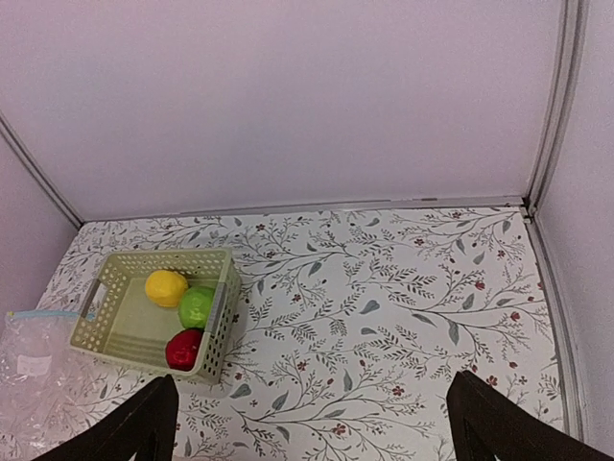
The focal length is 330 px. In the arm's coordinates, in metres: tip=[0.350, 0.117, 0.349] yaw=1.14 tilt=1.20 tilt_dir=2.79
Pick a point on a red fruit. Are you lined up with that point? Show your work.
Red fruit: pixel (182, 348)
Going straight down, the gripper lands at: (371, 452)
Gap right in the image ≈ -0.237 m
Gap up in the image ≈ 0.135 m
Image right, in the arm's axes = (cos(yaw), sin(yaw)) = (cos(1.14), sin(1.14)) = (0.418, 0.909)
Image up, in the arm's axes = (-sin(yaw), cos(yaw)) = (-0.909, 0.418)
Move = gap right × image right + gap up × image up = -0.237 × (0.418, 0.909) + 0.135 × (-0.909, 0.418) = (-0.222, -0.159) m
Target = tip + move = (0.350, 0.117) + (-0.222, -0.159) = (0.128, -0.042) m
Length of the move = √((-0.222)² + (-0.159)²) = 0.273 m
Lined up (within 0.02 m)? 0.273 ≥ 0.02, so no
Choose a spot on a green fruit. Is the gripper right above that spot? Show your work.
Green fruit: pixel (197, 300)
Going straight down, the gripper lands at: (371, 452)
Gap right in the image ≈ -0.227 m
Gap up in the image ≈ 0.212 m
Image right, in the arm's axes = (cos(yaw), sin(yaw)) = (cos(1.14), sin(1.14)) = (0.418, 0.909)
Image up, in the arm's axes = (-sin(yaw), cos(yaw)) = (-0.909, 0.418)
Move = gap right × image right + gap up × image up = -0.227 × (0.418, 0.909) + 0.212 × (-0.909, 0.418) = (-0.288, -0.118) m
Target = tip + move = (0.350, 0.117) + (-0.288, -0.118) = (0.062, -0.001) m
Length of the move = √((-0.288)² + (-0.118)²) = 0.311 m
Lined up (within 0.02 m)? 0.311 ≥ 0.02, so no
